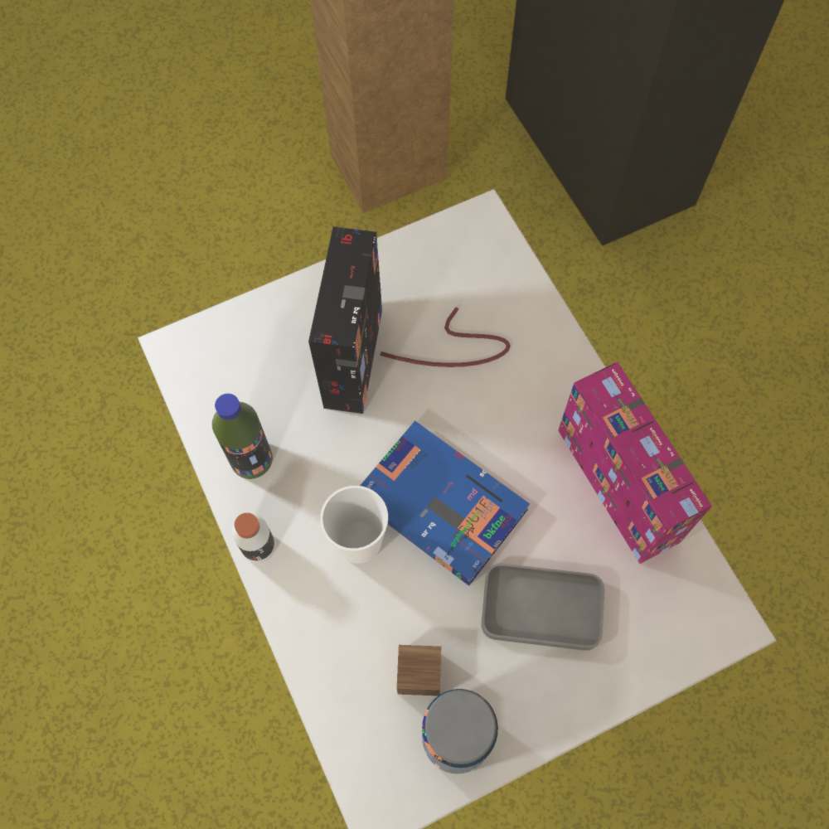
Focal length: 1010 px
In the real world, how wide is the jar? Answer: 0.3 feet
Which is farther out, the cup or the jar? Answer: the cup
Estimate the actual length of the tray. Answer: 0.5 feet
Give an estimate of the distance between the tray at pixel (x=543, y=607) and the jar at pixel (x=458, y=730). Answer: 0.8 feet
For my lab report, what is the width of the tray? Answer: 0.3 feet
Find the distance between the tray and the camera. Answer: 4.3 feet
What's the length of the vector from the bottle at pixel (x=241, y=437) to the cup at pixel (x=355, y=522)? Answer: 0.7 feet
